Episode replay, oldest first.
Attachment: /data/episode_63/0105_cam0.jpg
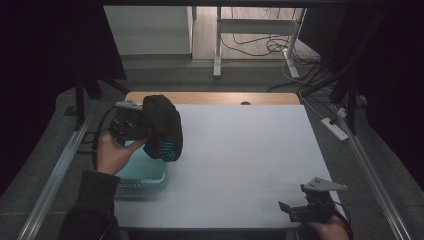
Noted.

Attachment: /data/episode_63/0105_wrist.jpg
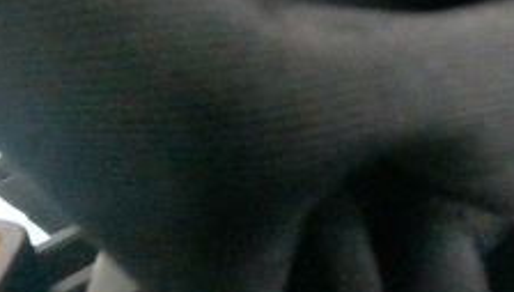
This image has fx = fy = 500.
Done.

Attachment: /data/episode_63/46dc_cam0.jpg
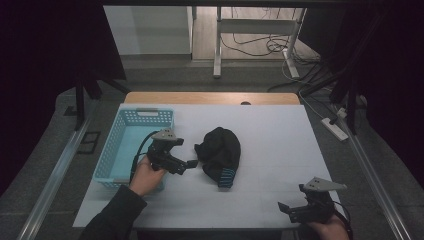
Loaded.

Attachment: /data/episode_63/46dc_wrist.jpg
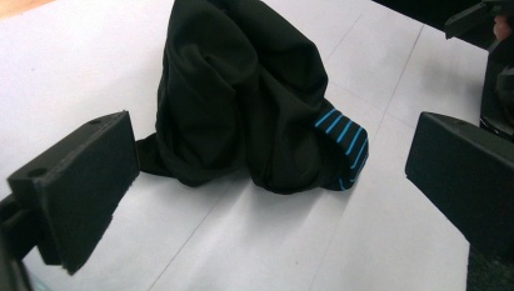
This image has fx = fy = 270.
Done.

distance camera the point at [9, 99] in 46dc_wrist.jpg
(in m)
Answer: 0.234m
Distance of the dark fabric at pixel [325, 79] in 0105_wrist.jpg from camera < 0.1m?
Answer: Yes
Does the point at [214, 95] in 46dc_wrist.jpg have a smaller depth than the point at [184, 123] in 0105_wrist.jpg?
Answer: No
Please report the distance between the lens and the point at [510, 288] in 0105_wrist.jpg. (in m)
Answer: 0.063m
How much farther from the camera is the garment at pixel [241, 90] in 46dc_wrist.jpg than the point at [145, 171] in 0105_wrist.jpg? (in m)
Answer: 0.122m
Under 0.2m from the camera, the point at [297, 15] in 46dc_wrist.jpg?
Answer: No
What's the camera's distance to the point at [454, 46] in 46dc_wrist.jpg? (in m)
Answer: 0.418m
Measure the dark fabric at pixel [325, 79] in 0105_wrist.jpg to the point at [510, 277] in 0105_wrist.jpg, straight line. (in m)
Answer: 0.041m
